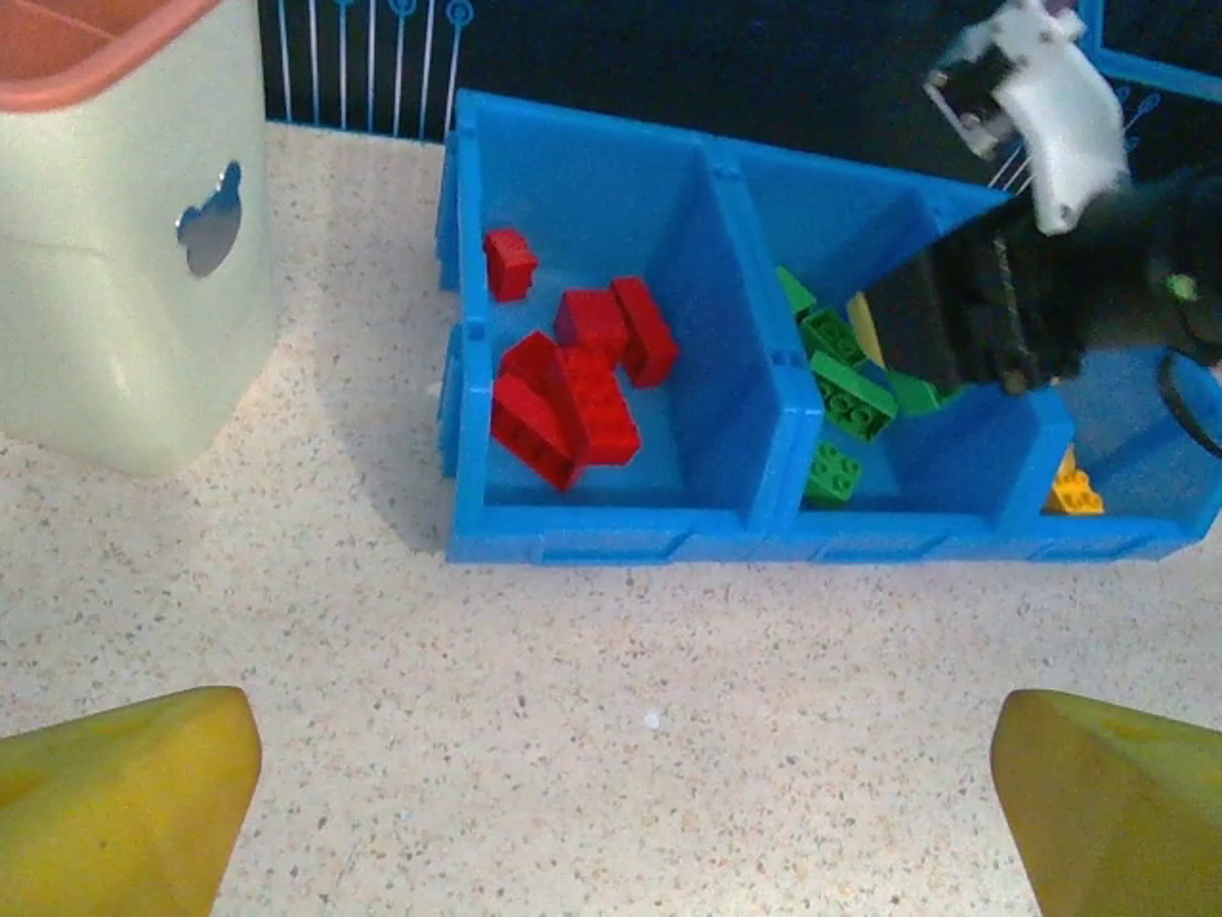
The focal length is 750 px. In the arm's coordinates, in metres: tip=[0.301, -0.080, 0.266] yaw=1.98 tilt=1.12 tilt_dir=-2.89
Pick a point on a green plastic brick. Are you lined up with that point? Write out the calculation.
Green plastic brick: pixel (860, 405)
Where the gripper would land if lowered vertically: (427, 899)
Gap right in the picture ≈ 0.226 m
Gap up in the picture ≈ 0.279 m
Picture right, in the arm's axes = (cos(yaw), sin(yaw)) = (cos(1.98), sin(1.98)) = (-0.398, 0.917)
Picture up, in the arm's axes = (-sin(yaw), cos(yaw)) = (-0.917, -0.398)
Move = gap right × picture right + gap up × picture up = 0.226 × (-0.398, 0.917) + 0.279 × (-0.917, -0.398) = (-0.346, 0.096) m
New position = tip + move = (0.301, -0.080) + (-0.346, 0.096) = (-0.045, 0.016) m
Length of the move = √((-0.346)² + 0.096²) = 0.359 m
Lined up (within 0.02 m)? 0.359 ≥ 0.02, so no
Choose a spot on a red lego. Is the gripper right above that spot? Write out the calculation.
Red lego: pixel (652, 352)
Where the gripper would land if lowered vertically: (427, 899)
Gap right in the picture ≈ 0.083 m
Gap up in the picture ≈ 0.280 m
Picture right, in the arm's axes = (cos(yaw), sin(yaw)) = (cos(1.98), sin(1.98)) = (-0.398, 0.917)
Picture up, in the arm's axes = (-sin(yaw), cos(yaw)) = (-0.917, -0.398)
Move = gap right × picture right + gap up × picture up = 0.083 × (-0.398, 0.917) + 0.280 × (-0.917, -0.398) = (-0.290, -0.035) m
New position = tip + move = (0.301, -0.080) + (-0.290, -0.035) = (0.011, -0.115) m
Length of the move = √((-0.290)² + (-0.035)²) = 0.292 m
Lined up (within 0.02 m)? 0.292 ≥ 0.02, so no
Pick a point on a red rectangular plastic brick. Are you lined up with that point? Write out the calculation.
Red rectangular plastic brick: pixel (583, 386)
Where the gripper would land if lowered vertically: (427, 899)
Gap right in the picture ≈ 0.039 m
Gap up in the picture ≈ 0.230 m
Picture right, in the arm's axes = (cos(yaw), sin(yaw)) = (cos(1.98), sin(1.98)) = (-0.398, 0.917)
Picture up, in the arm's axes = (-sin(yaw), cos(yaw)) = (-0.917, -0.398)
Move = gap right × picture right + gap up × picture up = 0.039 × (-0.398, 0.917) + 0.230 × (-0.917, -0.398) = (-0.226, -0.056) m
New position = tip + move = (0.301, -0.080) + (-0.226, -0.056) = (0.075, -0.136) m
Length of the move = √((-0.226)² + (-0.056)²) = 0.233 m
Lined up (within 0.02 m)? 0.233 ≥ 0.02, so no
